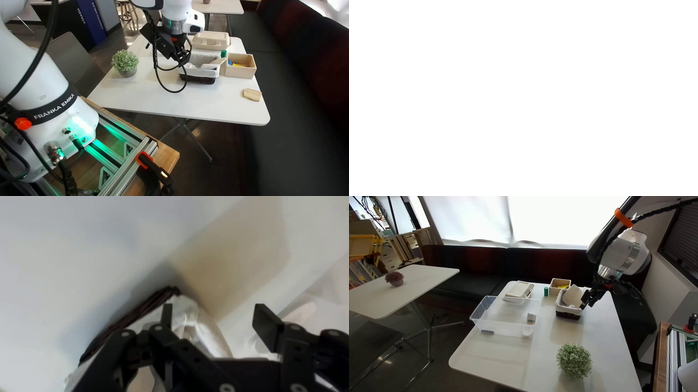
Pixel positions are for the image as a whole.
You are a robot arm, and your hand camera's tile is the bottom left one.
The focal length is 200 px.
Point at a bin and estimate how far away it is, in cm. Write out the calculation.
Location: (131, 315)
Opposite edges: (85, 351), (176, 287)
Apparent size = √((176 - 85)² + (351 - 287)²) = 111 px
Physical size ≈ 15.2 cm
Depth = focal length · physical size / apparent size = 200 · 15.2 / 111 = 27.4 cm
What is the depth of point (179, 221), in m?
0.240
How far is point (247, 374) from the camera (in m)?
0.087
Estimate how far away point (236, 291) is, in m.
0.323
